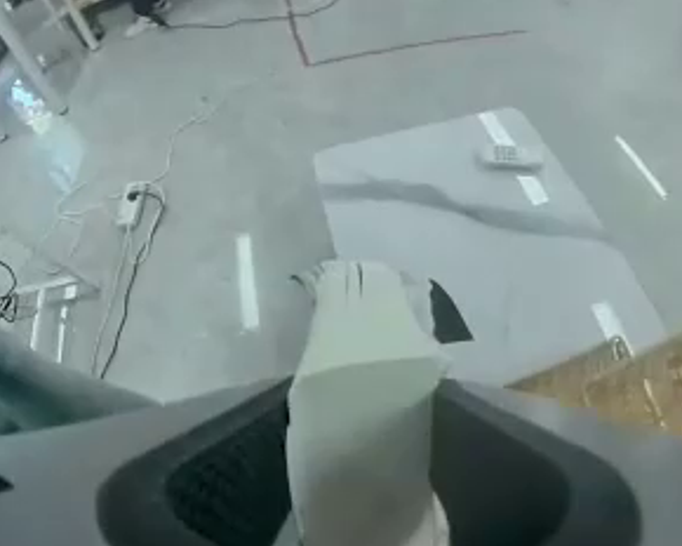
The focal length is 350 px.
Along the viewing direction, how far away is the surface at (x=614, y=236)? Looks like 101.4 cm.
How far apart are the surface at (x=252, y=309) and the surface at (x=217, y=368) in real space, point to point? That's roughly 19.8 cm.
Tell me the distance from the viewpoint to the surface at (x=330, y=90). The surface at (x=330, y=90) sits about 143.2 cm away.
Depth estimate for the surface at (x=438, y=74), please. It's 141.4 cm away.
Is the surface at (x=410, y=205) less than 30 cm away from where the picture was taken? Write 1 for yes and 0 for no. 0
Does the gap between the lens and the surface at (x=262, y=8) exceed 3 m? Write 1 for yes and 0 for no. 0
